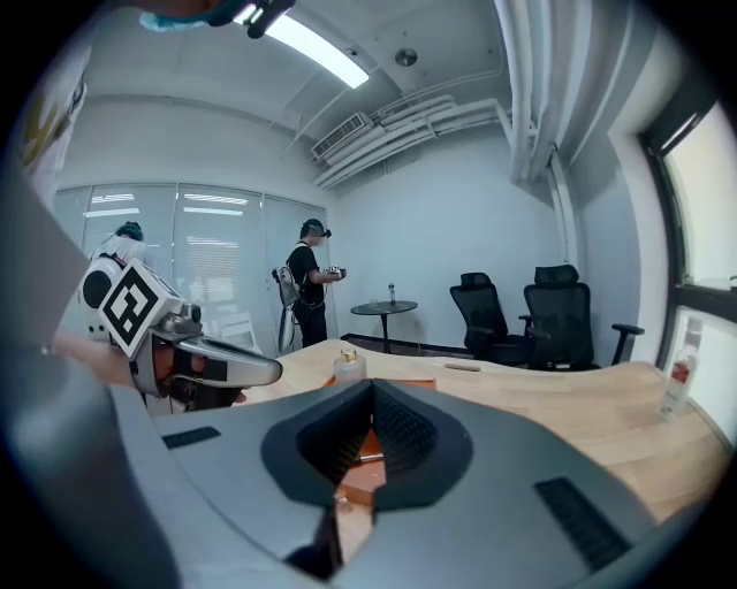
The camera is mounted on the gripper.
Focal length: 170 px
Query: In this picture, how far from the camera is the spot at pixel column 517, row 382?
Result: approximately 36.1 centimetres
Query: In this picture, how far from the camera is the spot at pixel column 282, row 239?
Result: approximately 213.7 centimetres
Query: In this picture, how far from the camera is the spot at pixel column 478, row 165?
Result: approximately 154.5 centimetres
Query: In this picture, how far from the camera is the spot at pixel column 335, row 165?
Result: approximately 209.1 centimetres
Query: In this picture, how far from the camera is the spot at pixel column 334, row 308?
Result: approximately 297.0 centimetres
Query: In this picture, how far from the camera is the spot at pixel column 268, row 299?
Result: approximately 200.1 centimetres
